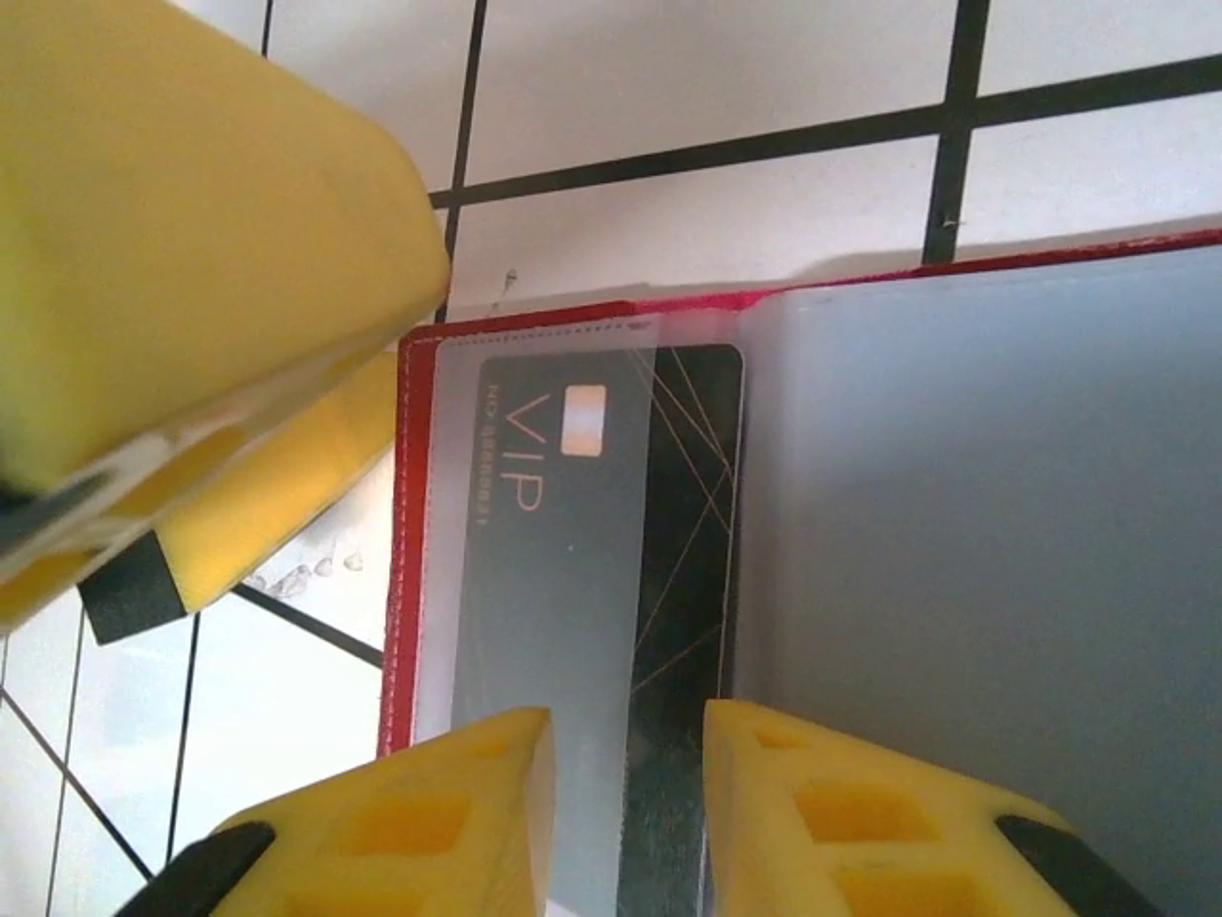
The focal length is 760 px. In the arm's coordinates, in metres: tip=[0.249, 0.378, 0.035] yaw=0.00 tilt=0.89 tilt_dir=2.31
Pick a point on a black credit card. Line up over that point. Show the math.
Black credit card: pixel (596, 616)
Spot straight below the gripper: (689, 728)
Gap right in the image ≈ -0.015 m
Gap up in the image ≈ 0.015 m
Image right, in the arm's axes = (cos(yaw), sin(yaw)) = (cos(0.00), sin(0.00)) = (1.000, 0.000)
Image up, in the arm's axes = (-sin(yaw), cos(yaw)) = (0.000, 1.000)
Move = gap right * image right + gap up * image up = -0.015 * (1.000, 0.000) + 0.015 * (0.000, 1.000) = (-0.015, 0.015) m
Target = tip + move = (0.249, 0.378) + (-0.015, 0.015) = (0.234, 0.393) m
Distance to move = sqrt((-0.015)^2 + 0.015^2) = 0.021 m
Lined up before moving (within 0.02 m)? 0.021 >= 0.02, so no
